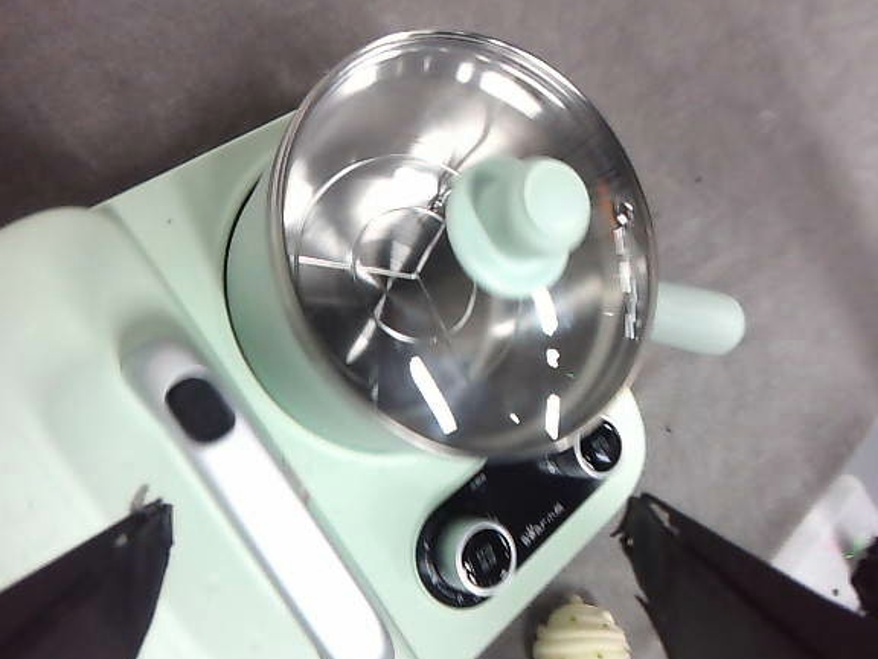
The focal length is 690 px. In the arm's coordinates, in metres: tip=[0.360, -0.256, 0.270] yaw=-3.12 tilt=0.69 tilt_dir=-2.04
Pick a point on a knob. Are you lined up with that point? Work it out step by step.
Knob: pixel (476, 549)
Spot straight below the gripper: (278, 521)
Gap right in the image ≈ 0.101 m
Gap up in the image ≈ -0.013 m
Image right, in the arm's axes = (cos(yaw), sin(yaw)) = (cos(-3.12), sin(-3.12)) = (-1.000, -0.022)
Image up, in the arm's axes = (-sin(yaw), cos(yaw)) = (0.022, -1.000)
Move = gap right * image right + gap up * image up = 0.101 * (-1.000, -0.022) + (-0.013) * (0.022, -1.000) = (-0.101, 0.011) m
Target = tip + move = (0.360, -0.256) + (-0.101, 0.011) = (0.259, -0.245) m
Distance to move = sqrt((-0.101)^2 + 0.011^2) = 0.102 m
Lined up (within 0.02 m)? 0.102 >= 0.02, so no
